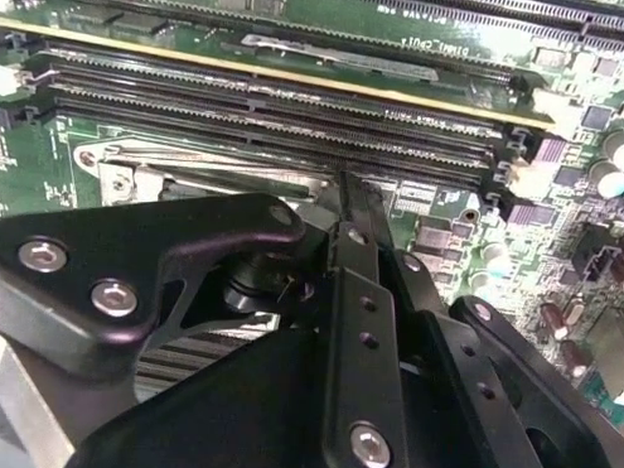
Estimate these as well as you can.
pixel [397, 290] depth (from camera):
4 inches
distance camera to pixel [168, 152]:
6 inches
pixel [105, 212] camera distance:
3 inches
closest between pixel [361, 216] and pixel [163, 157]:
Pixel [361, 216]
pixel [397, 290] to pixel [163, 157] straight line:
4 inches
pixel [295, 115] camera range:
6 inches
